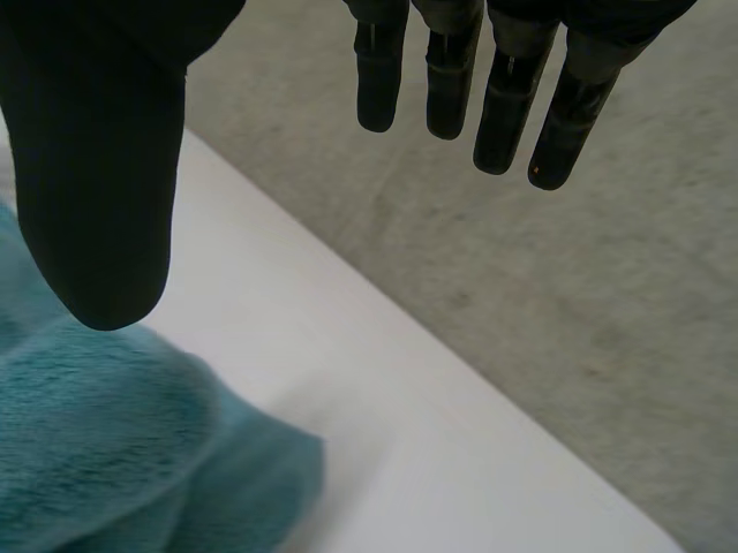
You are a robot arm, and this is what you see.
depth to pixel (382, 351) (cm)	61
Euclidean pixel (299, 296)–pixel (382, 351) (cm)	13
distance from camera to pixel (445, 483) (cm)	49
